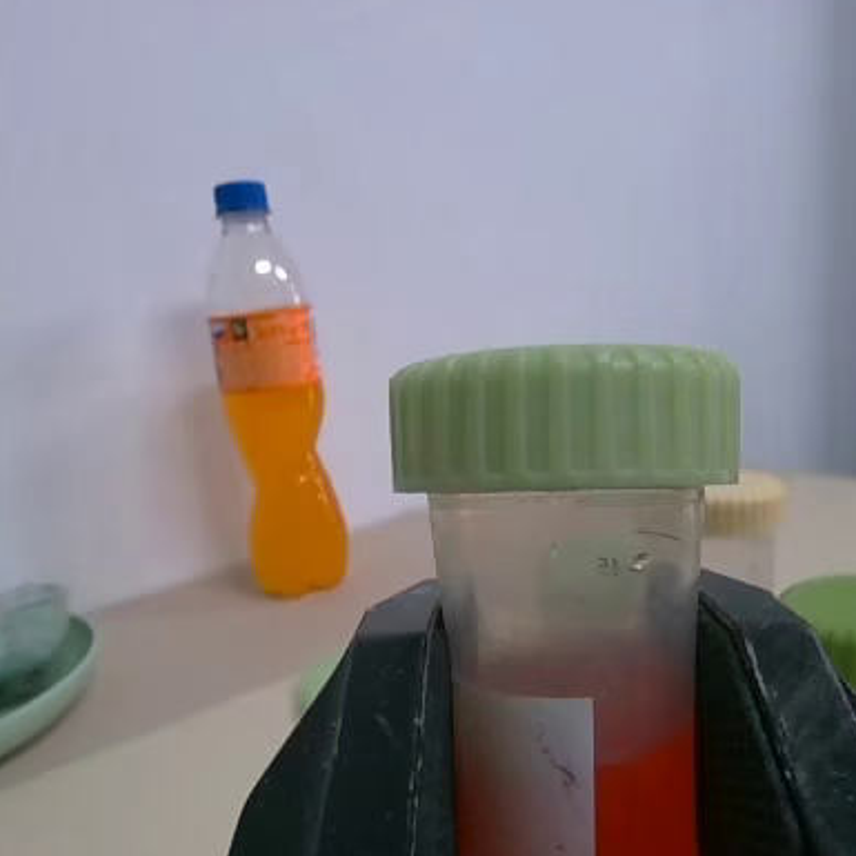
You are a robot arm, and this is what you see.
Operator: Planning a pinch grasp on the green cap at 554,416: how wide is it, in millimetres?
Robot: Roughly 12 millimetres.
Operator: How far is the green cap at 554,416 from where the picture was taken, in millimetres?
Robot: About 71 millimetres.
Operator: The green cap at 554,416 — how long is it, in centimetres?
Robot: That's around 3.1 centimetres.
